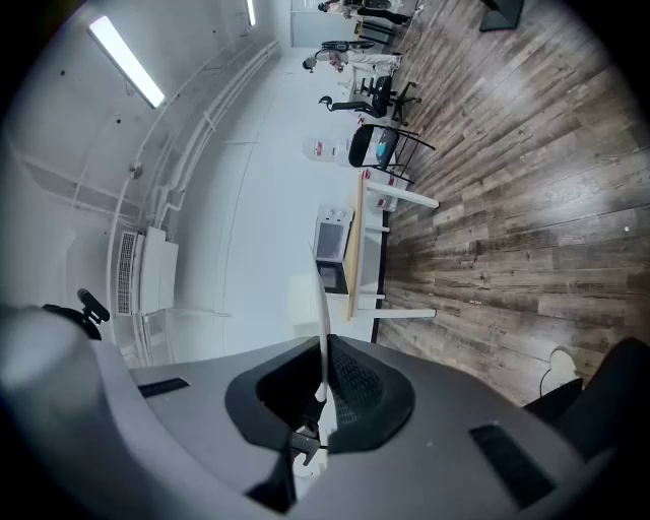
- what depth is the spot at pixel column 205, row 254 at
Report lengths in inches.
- around 72.4in
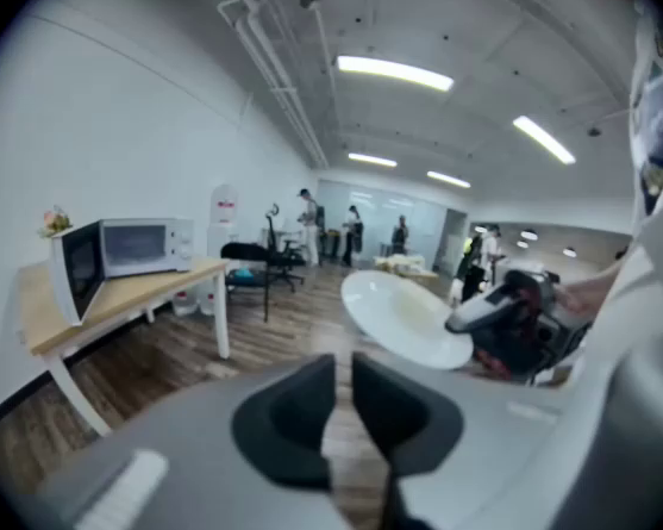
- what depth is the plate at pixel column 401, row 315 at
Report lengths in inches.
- around 7.0in
